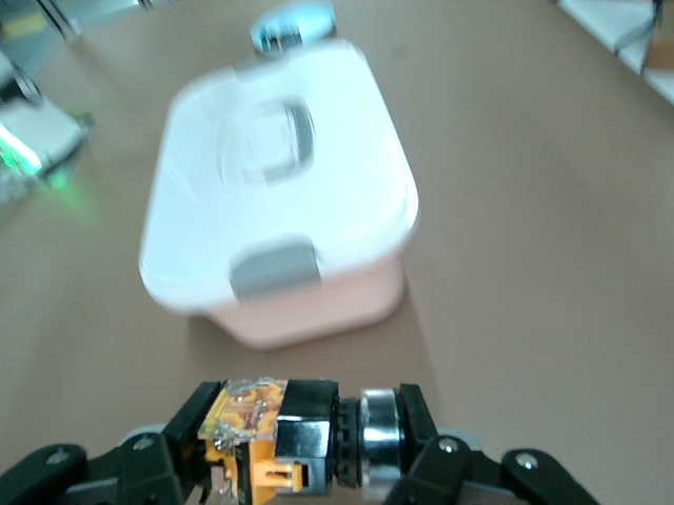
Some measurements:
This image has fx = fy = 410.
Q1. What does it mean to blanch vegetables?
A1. Boil them briefly, then cool them in ice water.

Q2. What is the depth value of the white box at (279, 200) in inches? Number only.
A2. 13.3

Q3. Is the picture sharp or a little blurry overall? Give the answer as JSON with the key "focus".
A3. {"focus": "a little blurry"}

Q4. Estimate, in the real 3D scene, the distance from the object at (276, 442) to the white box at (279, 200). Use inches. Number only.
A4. 9.6

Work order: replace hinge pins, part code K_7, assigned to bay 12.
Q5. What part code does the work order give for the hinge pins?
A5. The part code for the hinge pins is K_7.

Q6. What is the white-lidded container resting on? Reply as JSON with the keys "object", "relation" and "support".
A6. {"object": "white-lidded container", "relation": "on", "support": "plain brownish-grey surface"}

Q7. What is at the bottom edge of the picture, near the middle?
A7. It is a mechanical part of the gripper, with black and orange pieces and a shiny metal cylinder.

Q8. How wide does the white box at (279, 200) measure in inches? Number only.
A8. 9.0

